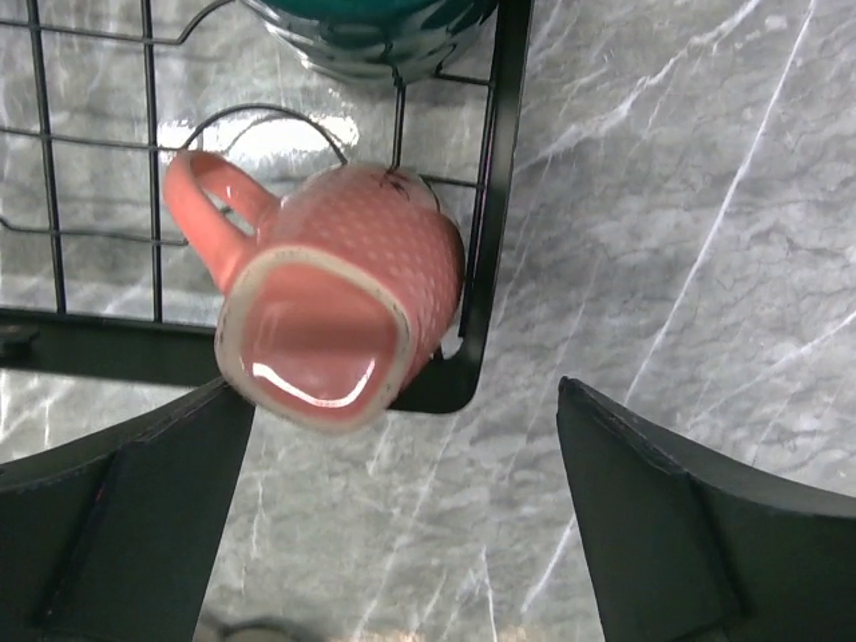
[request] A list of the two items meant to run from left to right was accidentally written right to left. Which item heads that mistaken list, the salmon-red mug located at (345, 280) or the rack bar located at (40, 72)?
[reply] the salmon-red mug
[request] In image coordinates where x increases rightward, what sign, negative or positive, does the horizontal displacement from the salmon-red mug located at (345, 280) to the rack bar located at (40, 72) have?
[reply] negative
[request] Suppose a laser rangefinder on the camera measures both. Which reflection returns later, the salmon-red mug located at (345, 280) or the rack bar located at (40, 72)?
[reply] the rack bar
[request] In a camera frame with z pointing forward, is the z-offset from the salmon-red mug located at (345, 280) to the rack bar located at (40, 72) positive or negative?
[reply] positive
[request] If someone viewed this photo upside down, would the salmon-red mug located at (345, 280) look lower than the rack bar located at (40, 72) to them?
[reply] no
